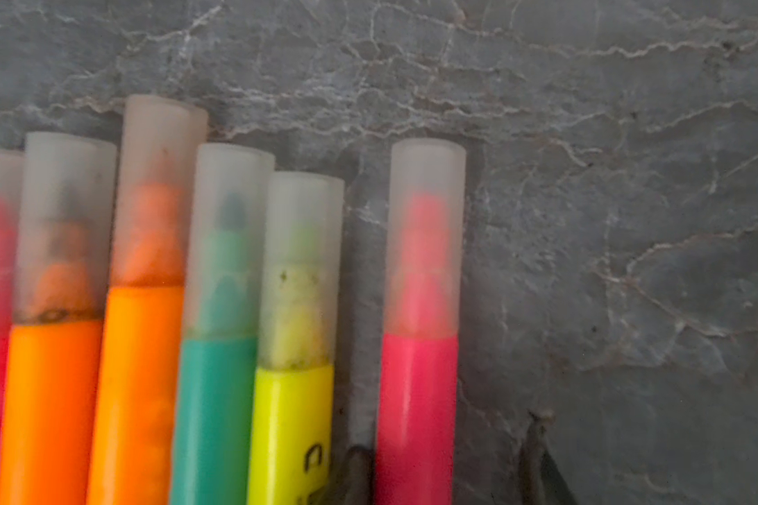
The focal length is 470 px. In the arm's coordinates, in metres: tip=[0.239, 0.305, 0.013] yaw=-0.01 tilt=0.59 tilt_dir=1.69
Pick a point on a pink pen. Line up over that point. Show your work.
Pink pen: at (415, 456)
Where the gripper would land: (435, 474)
Error right in the picture ≈ -0.003 m
Error up in the picture ≈ 0.006 m
Picture right, in the arm's axes = (cos(yaw), sin(yaw)) = (cos(-0.01), sin(-0.01)) = (1.000, -0.010)
Picture up, in the arm's axes = (-sin(yaw), cos(yaw)) = (0.010, 1.000)
Move = error right * picture right + error up * picture up = -0.003 * (1.000, -0.010) + 0.006 * (0.010, 1.000) = (-0.003, 0.006) m
Goal = tip + move = (0.239, 0.305) + (-0.003, 0.006) = (0.236, 0.311) m
Length of the move = sqrt((-0.003)^2 + 0.006^2) = 0.007 m
Lined up before moving (within 0.02 m)? 0.007 < 0.02, so yes
